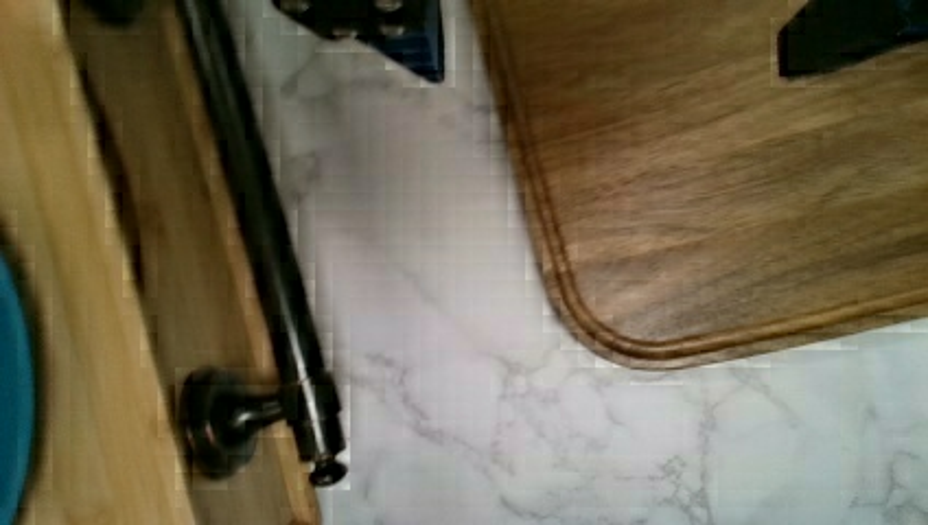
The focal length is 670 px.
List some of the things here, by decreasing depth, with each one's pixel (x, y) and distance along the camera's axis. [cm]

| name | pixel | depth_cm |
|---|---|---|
| wooden cutting board | [688, 202] | 35.6 |
| blue plate | [16, 362] | 24.4 |

